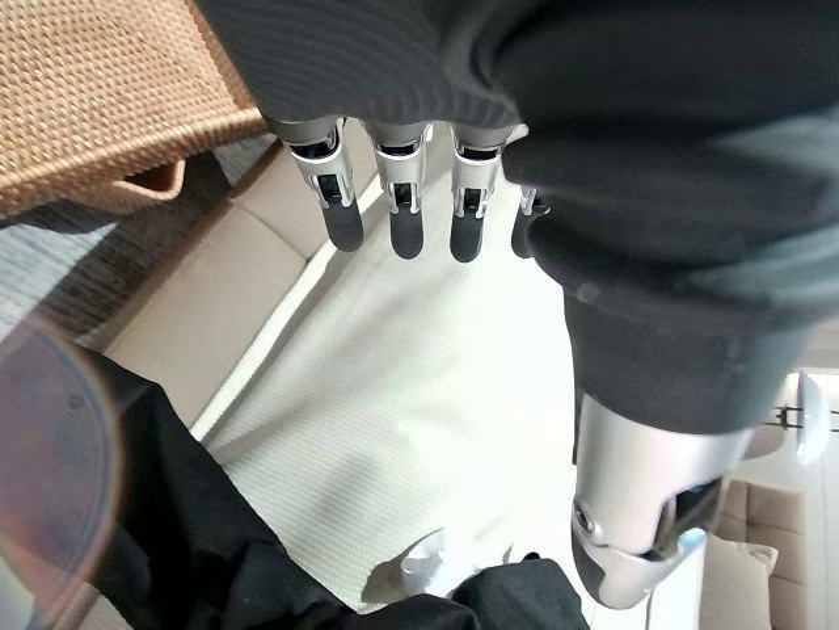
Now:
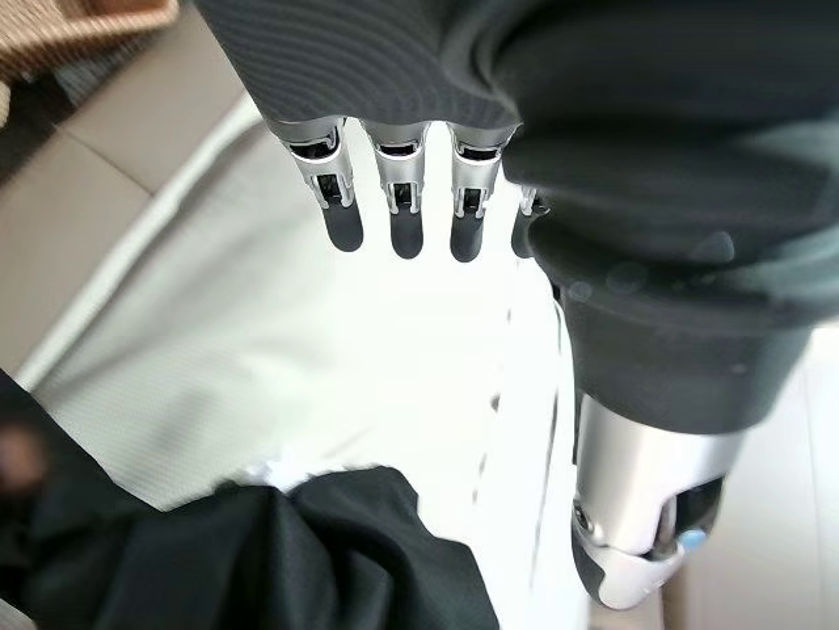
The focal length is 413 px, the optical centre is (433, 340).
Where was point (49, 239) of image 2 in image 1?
[223, 303]
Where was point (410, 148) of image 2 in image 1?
on the gripper
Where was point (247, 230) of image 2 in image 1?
[396, 292]
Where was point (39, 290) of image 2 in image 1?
[214, 351]
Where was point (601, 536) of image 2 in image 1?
on the gripper
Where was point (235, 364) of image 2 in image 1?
[392, 431]
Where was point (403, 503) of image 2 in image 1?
[570, 602]
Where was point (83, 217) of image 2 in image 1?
[251, 282]
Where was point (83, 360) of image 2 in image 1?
[250, 419]
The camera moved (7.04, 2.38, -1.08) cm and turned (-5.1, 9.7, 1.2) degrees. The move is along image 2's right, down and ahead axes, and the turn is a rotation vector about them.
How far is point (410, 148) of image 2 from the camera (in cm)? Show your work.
Match in image 1: it moves with the camera, so can't triangulate
Depth by eye: about 13.9 cm
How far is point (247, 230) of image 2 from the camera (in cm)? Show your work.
Match in image 1: (396, 292)
Lens distortion: small
Without the rotation = (396, 292) rotated by (5.1, -9.7, -1.2) degrees = (321, 254)
Shift in x = 321 - 247 = 74 px
Pixels from centre = 321 - 433 = -112 px
Depth = (focal length * move right - pixels from centre * move ahead) / shift = (413 * 7.04 - (-112) * (-1.08)) / 74 = (2907.52 - 120.96) / 74 = 2786.56 / 74 = 37.7 cm
